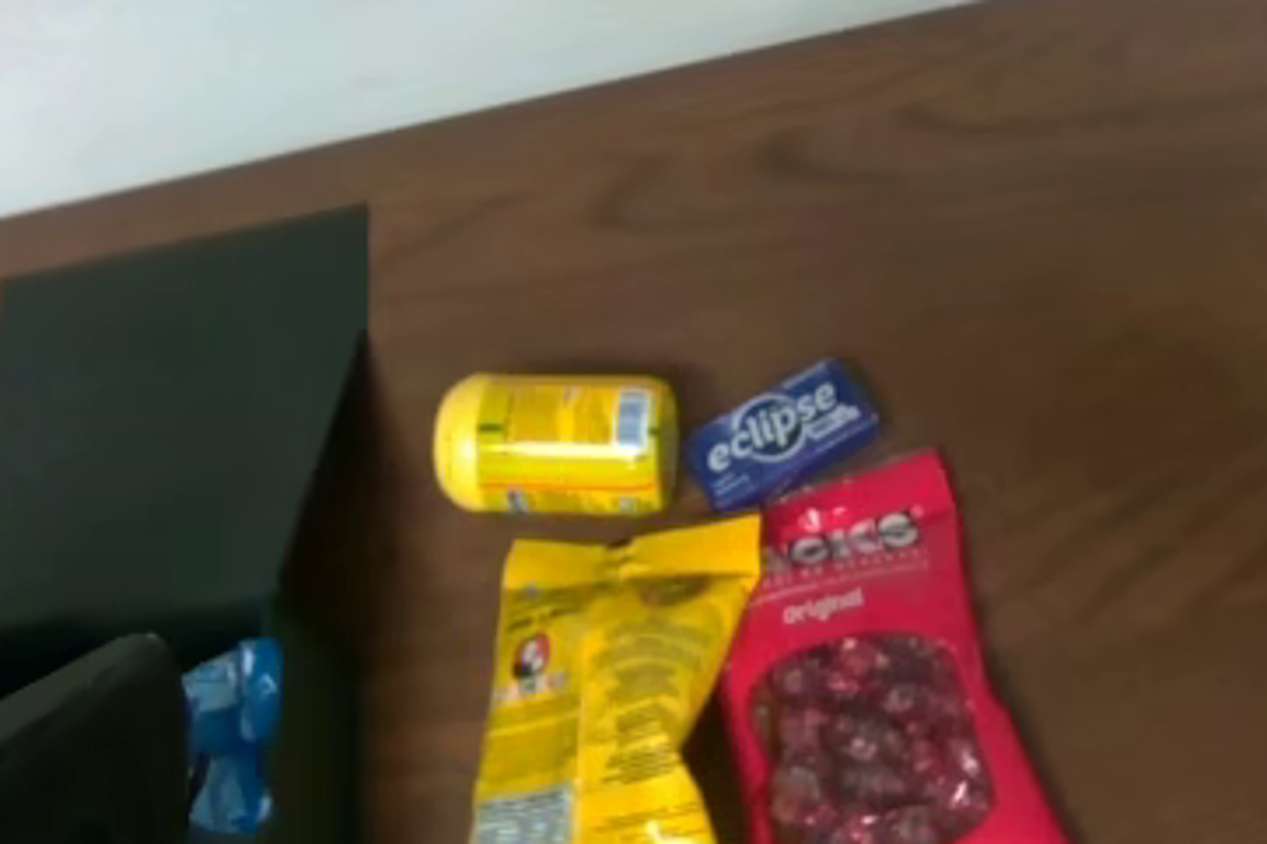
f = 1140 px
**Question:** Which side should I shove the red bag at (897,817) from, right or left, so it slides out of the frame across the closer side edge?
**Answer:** Left

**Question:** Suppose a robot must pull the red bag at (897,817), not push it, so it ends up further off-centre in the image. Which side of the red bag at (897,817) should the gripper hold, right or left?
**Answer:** Right

